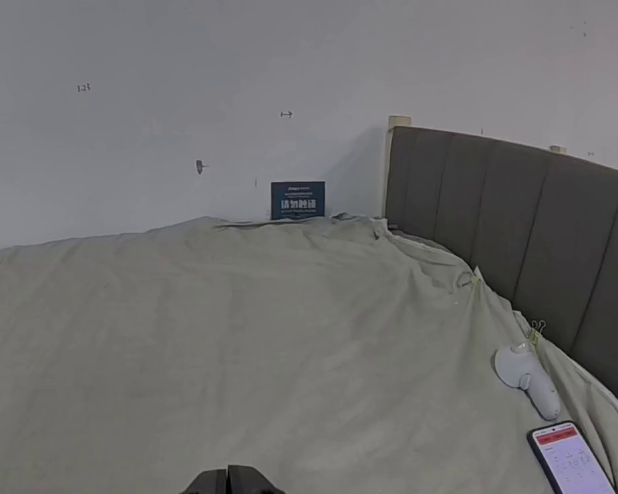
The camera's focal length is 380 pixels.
Depth to the point at [121, 477], please. (Unit: inches) Answer in JSON. -> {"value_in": 11.6}
please estimate depth for the point at [302, 205]
(Unit: inches) Answer in JSON. -> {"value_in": 49.3}
Give the depth of the point at [437, 145] relative to the camera. (Unit: inches) Answer in JSON. -> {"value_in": 35.4}
What's the depth to the point at [464, 466]? (Unit: inches) Answer in JSON. -> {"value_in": 13.6}
Which one is farther, camera-wise: the point at [385, 145] or the point at [530, 465]? Answer in JSON. -> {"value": "point at [385, 145]"}
What's the camera's distance to the point at [367, 86]? (Unit: inches) Answer in JSON. -> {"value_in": 46.4}
Give an estimate of the distance between the point at [302, 205] and the point at [121, 477]. (Unit: inches) Answer in JSON. -> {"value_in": 40.8}
how far between the point at [437, 145] and the point at [385, 145]
(Unit: inches) Answer in JSON. -> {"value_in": 13.6}
